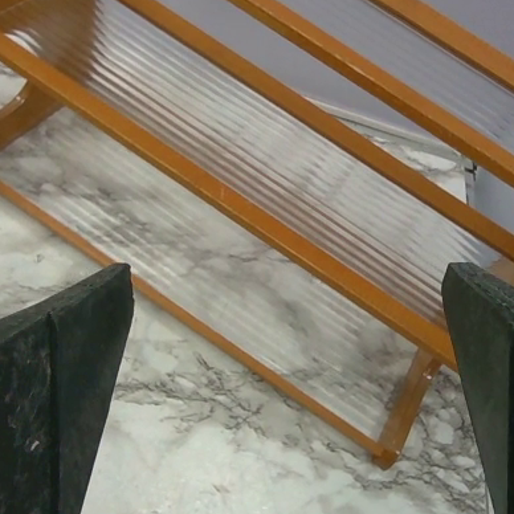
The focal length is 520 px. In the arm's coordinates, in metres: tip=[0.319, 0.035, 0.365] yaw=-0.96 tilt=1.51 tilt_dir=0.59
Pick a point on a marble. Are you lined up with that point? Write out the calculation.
Marble: pixel (205, 444)
Where the gripper would land if it went straight down: (173, 473)
Error right in the picture ≈ 0.025 m
Error up in the picture ≈ 0.023 m
Picture right, in the arm's axes = (cos(yaw), sin(yaw)) = (cos(-0.96), sin(-0.96)) = (0.574, -0.819)
Picture up, in the arm's axes = (-sin(yaw), cos(yaw)) = (0.819, 0.574)
Move = error right × picture right + error up × picture up = 0.025 × (0.574, -0.819) + 0.023 × (0.819, 0.574) = (0.033, -0.007) m
Target = tip + move = (0.319, 0.035) + (0.033, -0.007) = (0.352, 0.028) m
Distance to move = √(0.033² + (-0.007)²) = 0.034 m
Lined up (within 0.02 m)? 0.034 ≥ 0.02, so no
